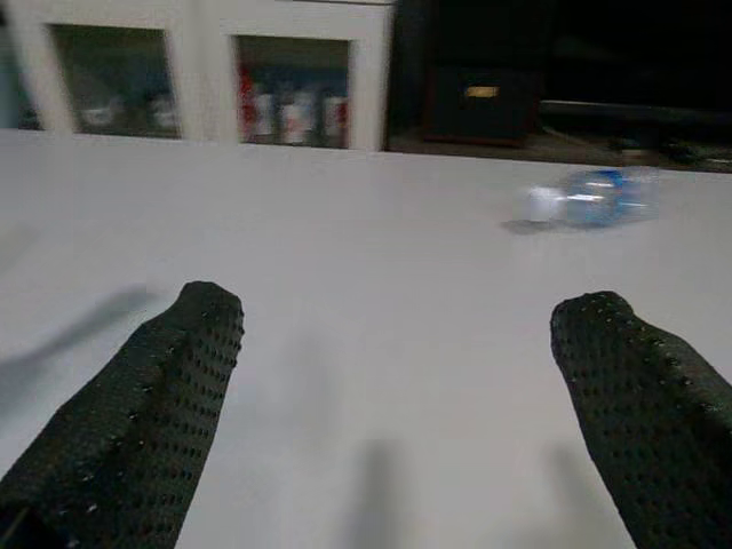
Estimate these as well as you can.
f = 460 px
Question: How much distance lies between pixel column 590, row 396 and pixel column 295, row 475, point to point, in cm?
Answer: about 14.4 centimetres

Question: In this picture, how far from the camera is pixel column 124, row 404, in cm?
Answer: about 6.2 centimetres

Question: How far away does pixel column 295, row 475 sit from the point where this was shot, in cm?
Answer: about 19.5 centimetres

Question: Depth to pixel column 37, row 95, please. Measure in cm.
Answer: about 97.1 centimetres

